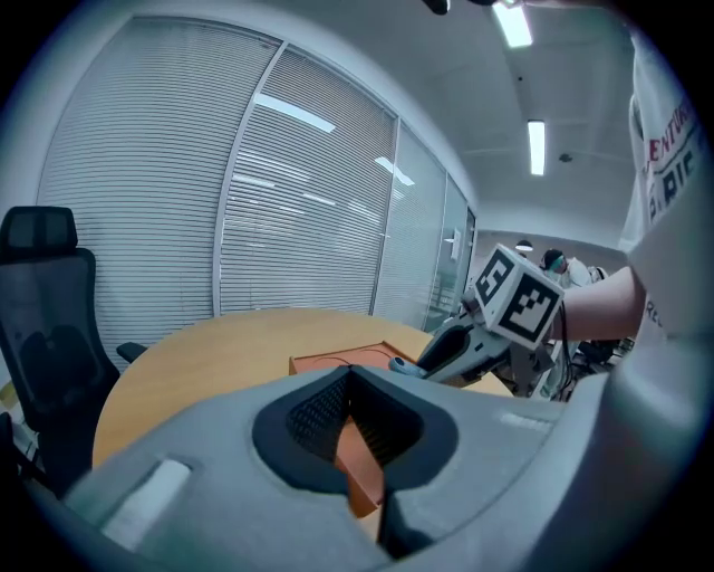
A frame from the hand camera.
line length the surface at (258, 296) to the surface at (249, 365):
0.54 metres
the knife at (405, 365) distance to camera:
0.21 metres
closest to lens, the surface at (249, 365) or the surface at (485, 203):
the surface at (249, 365)
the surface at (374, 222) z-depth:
1.23 metres
